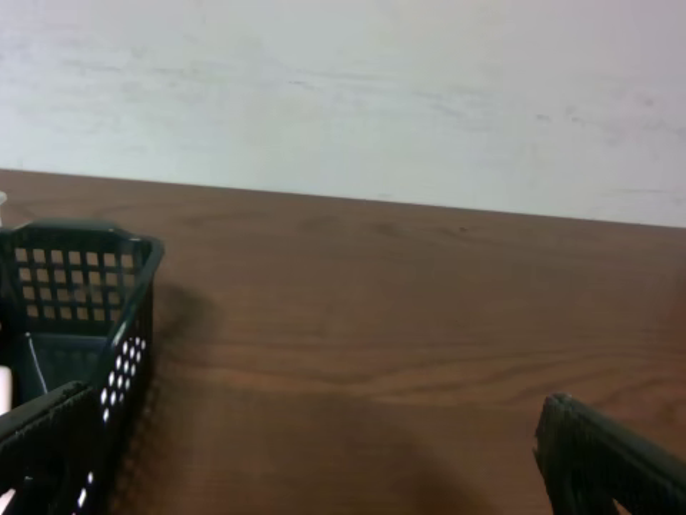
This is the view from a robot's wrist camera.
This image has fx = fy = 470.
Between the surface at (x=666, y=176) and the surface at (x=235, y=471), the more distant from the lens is the surface at (x=666, y=176).
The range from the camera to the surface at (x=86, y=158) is fifty-six centimetres.
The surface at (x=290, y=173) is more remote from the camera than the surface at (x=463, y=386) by twenty-four centimetres.
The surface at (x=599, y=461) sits eight centimetres from the camera.
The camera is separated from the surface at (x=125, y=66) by fifty-one centimetres.
